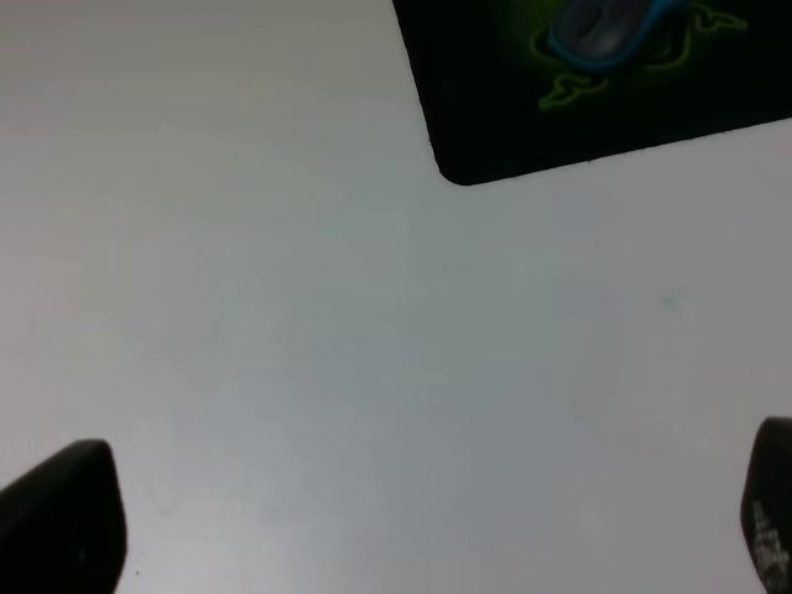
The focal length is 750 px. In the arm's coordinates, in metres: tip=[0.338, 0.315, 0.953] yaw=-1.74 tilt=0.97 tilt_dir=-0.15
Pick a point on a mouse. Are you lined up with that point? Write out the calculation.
Mouse: at (595, 36)
Spot straight below the gripper: below the image
Error right in the image ≈ 0.116 m
Error up in the image ≈ 0.354 m
Image right, in the arm's axes = (cos(yaw), sin(yaw)) = (cos(-1.74), sin(-1.74)) = (-0.168, -0.986)
Image up, in the arm's axes = (-sin(yaw), cos(yaw)) = (0.986, -0.168)
Move = error right * image right + error up * image up = 0.116 * (-0.168, -0.986) + 0.354 * (0.986, -0.168) = (0.330, -0.174) m
New position = tip + move = (0.338, 0.315) + (0.330, -0.174) = (0.668, 0.141) m
Distance to move = sqrt(0.330^2 + (-0.174)^2) = 0.373 m
Lined up (within 0.02 m)? 0.373 >= 0.02, so no
